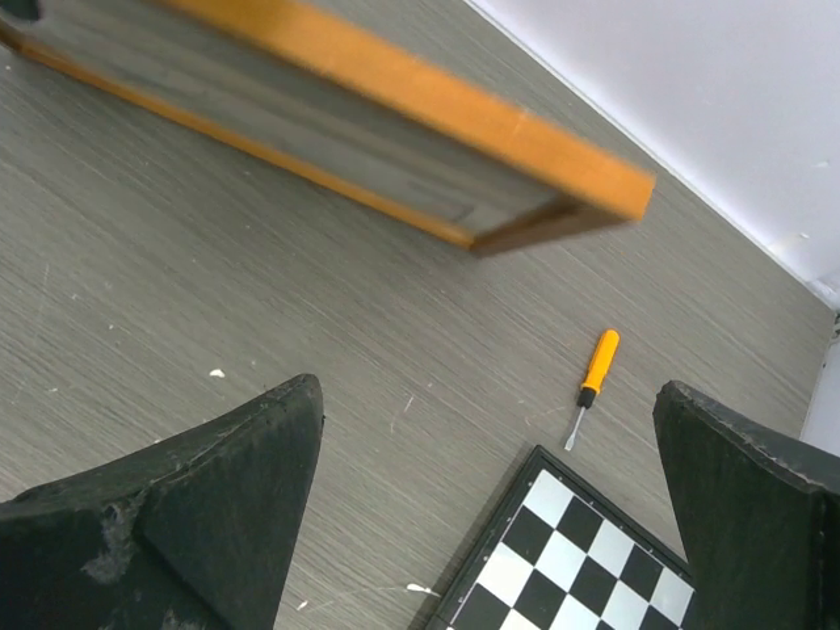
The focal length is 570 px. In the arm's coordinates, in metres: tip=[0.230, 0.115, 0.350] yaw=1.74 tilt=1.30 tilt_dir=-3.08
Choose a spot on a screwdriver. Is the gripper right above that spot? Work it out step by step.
Screwdriver: at (608, 341)
Where the gripper would land: (335, 507)
Gap right in the picture: about 0.246 m
Gap up in the picture: about 0.165 m
Picture right, in the arm's axes = (cos(yaw), sin(yaw)) = (cos(1.74), sin(1.74)) = (-0.168, 0.986)
Picture up, in the arm's axes = (-sin(yaw), cos(yaw)) = (-0.986, -0.168)
Move = gap right * picture right + gap up * picture up = 0.246 * (-0.168, 0.986) + 0.165 * (-0.986, -0.168) = (-0.204, 0.215) m
Target = tip + move = (0.230, 0.115) + (-0.204, 0.215) = (0.026, 0.330) m
Distance to move = sqrt((-0.204)^2 + 0.215^2) = 0.296 m
Lined up (within 0.02 m)? 0.296 >= 0.02, so no
